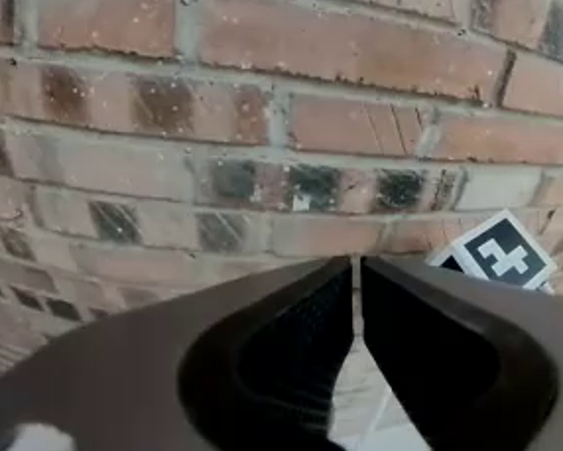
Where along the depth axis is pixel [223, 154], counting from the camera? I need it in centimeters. 23.5
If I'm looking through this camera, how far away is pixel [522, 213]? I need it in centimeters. 30.4
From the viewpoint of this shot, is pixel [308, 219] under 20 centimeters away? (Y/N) N
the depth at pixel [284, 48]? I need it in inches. 6.9
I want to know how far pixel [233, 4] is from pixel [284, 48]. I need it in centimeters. 4.4
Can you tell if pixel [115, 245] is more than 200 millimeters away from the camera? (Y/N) Y
